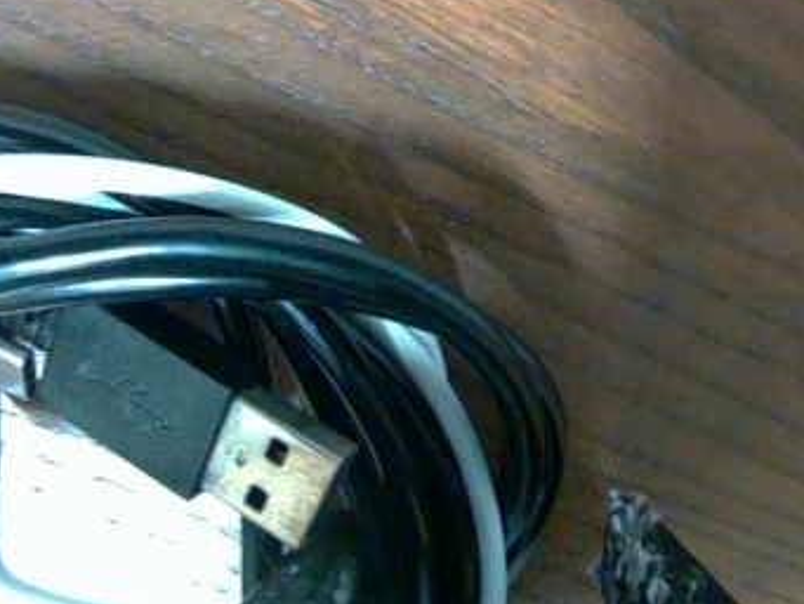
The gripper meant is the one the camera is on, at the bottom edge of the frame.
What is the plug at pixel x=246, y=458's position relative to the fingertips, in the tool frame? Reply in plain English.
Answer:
Getting the fingertips onto the plug at pixel x=246, y=458 requires moving 2.4 cm left, 2.1 cm up and 0.1 cm back.
